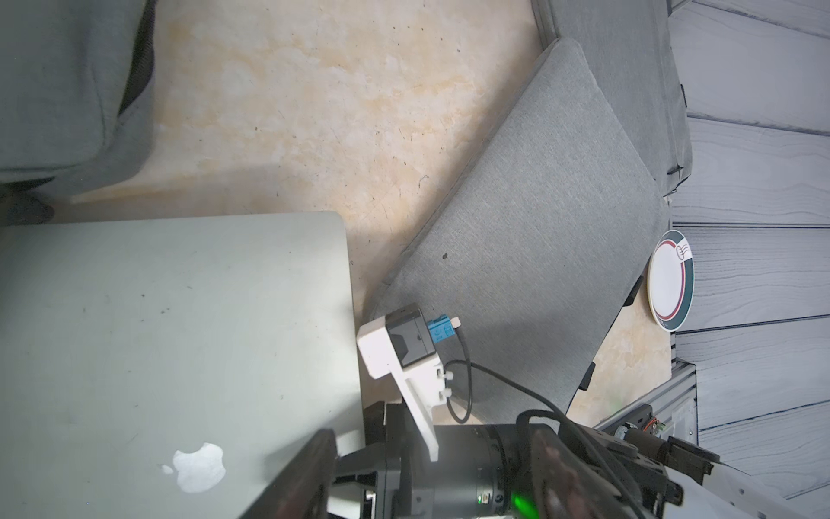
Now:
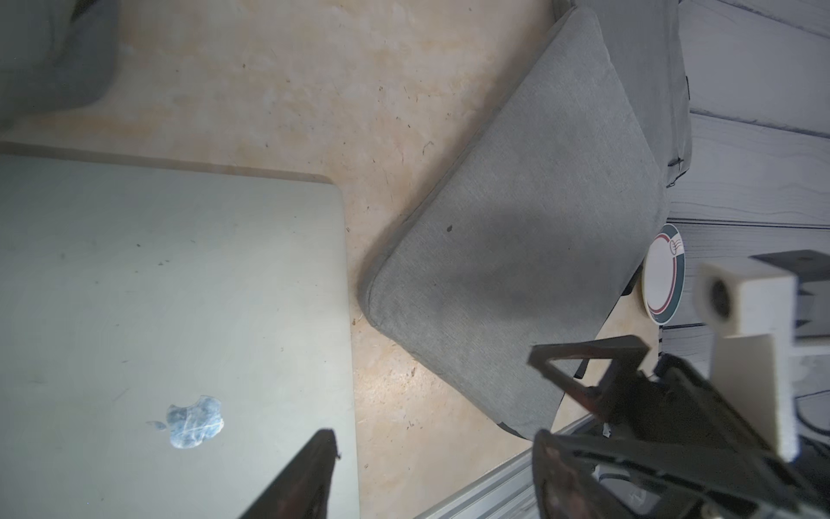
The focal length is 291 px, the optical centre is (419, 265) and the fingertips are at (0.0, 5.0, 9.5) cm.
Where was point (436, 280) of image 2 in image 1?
[434, 304]
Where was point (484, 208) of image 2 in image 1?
[478, 234]
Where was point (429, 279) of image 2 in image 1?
[427, 304]
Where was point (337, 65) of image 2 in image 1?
[337, 117]
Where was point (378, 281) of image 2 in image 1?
[380, 309]
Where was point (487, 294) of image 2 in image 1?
[485, 314]
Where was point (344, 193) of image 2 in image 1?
[347, 229]
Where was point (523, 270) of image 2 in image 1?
[519, 289]
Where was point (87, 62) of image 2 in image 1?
[129, 146]
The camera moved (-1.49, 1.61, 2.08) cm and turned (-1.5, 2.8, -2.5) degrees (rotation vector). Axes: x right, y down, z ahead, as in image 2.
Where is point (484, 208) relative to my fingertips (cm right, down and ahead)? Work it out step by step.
In image 1: (478, 234)
Lens distortion: small, but non-square pixels can throw off triangulation
Depth by eye ≈ 26.7 cm
Right of the camera ≈ 6.0 cm
Down from the camera ≈ -4.9 cm
Offset = (right, down, depth) - fingertips = (6.0, -4.9, 26.7) - (0.0, 5.0, 9.5) = (6.0, -9.9, 17.2) cm
Is that point where the fingertips would close? no
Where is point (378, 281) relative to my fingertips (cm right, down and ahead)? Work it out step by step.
In image 1: (380, 309)
Lens distortion: small, but non-square pixels can throw off triangulation
Depth by eye ≈ 23.0 cm
Right of the camera = (x - centre x) · depth / focal length = (378 - 419) · 23.0 / 291 = -3.2 cm
Down from the camera = (y - centre y) · depth / focal length = (281 - 265) · 23.0 / 291 = 1.3 cm
Offset = (right, down, depth) - fingertips = (-3.2, 1.3, 23.0) - (0.0, 5.0, 9.5) = (-3.2, -3.7, 13.5) cm
Is that point where the fingertips would close? no
